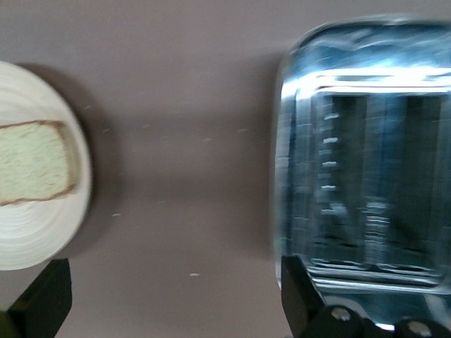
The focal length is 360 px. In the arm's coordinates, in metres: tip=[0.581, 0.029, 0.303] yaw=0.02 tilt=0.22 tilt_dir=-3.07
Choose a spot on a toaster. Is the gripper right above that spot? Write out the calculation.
Toaster: pixel (382, 178)
Going straight down, the gripper lands at: (241, 148)
Gap right in the picture ≈ 0.126 m
Gap up in the picture ≈ 0.007 m, ignoring height (the point only appears below the landing spot because of the viewpoint)
Picture right, in the arm's axes = (cos(yaw), sin(yaw)) = (cos(0.02), sin(0.02)) = (1.000, 0.020)
Picture up, in the arm's axes = (-sin(yaw), cos(yaw)) = (-0.020, 1.000)
Move = gap right × picture right + gap up × picture up = 0.126 × (1.000, 0.020) + 0.007 × (-0.020, 1.000) = (0.126, 0.010) m
New position = tip + move = (0.581, 0.029) + (0.126, 0.010) = (0.707, 0.039) m
Length of the move = √(0.126² + 0.010²) = 0.126 m
Lined up (within 0.02 m)? 0.126 ≥ 0.02, so no
